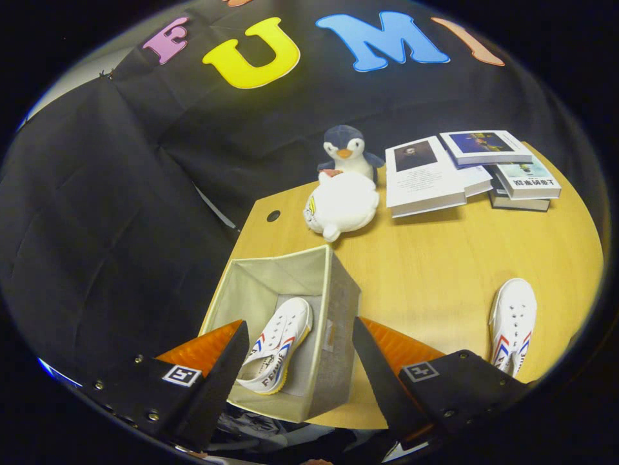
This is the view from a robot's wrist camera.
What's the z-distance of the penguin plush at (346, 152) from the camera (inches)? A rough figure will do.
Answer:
The penguin plush at (346, 152) sits about 18 in away.
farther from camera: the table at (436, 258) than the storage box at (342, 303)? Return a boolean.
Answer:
true
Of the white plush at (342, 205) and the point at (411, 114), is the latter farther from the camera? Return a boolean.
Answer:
true
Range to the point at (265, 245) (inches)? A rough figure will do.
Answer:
Estimated at 25 in.
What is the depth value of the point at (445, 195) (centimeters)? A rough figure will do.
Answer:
Depth: 33 cm.
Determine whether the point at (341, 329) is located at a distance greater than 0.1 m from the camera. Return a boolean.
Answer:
true
